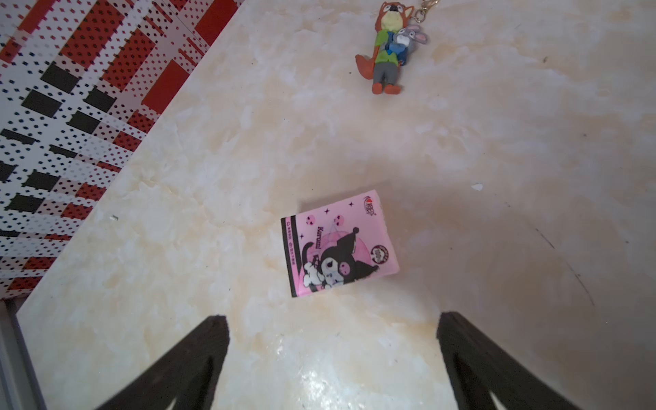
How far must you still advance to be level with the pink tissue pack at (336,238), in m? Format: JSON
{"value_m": 0.066}
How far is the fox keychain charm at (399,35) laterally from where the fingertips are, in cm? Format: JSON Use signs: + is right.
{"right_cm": 5.8}
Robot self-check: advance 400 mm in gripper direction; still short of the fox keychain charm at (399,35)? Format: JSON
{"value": false}
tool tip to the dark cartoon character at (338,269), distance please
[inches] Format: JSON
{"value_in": 2.2}
